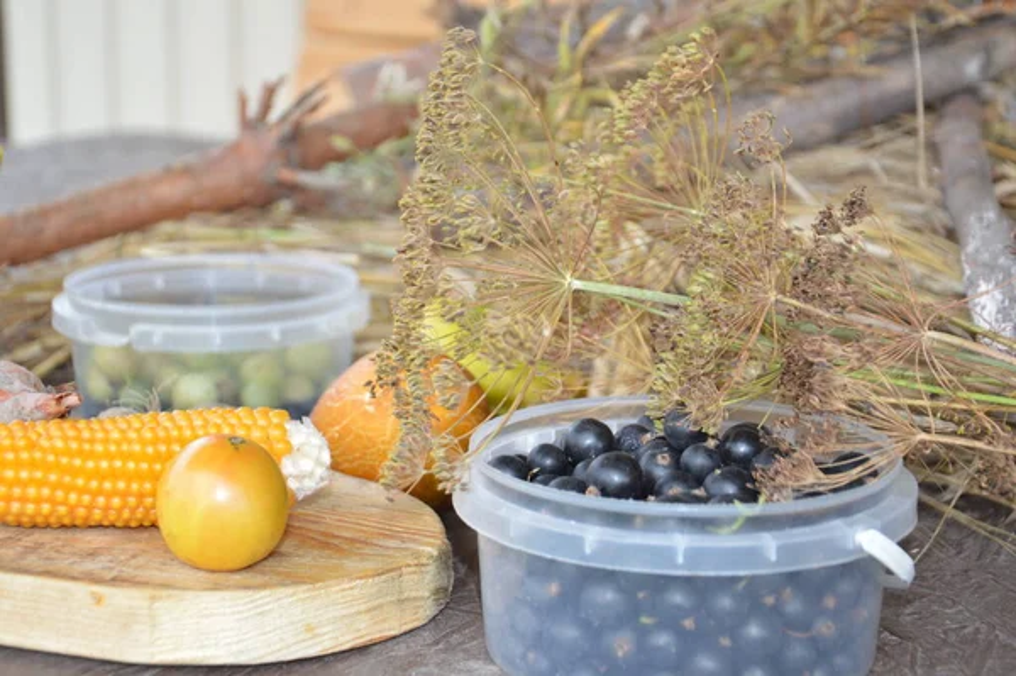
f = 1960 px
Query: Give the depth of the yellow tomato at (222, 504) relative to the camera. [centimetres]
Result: Looks like 55.3 centimetres.
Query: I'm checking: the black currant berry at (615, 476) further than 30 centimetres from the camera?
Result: yes
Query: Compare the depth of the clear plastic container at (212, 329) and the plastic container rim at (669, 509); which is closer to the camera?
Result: I'd say the plastic container rim.
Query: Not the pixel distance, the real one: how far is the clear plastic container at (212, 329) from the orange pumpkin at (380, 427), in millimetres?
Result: roughly 83 millimetres
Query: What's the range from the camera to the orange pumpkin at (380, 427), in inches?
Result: That's 25.2 inches.
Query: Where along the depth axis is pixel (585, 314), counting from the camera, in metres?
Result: About 0.599 metres from the camera.
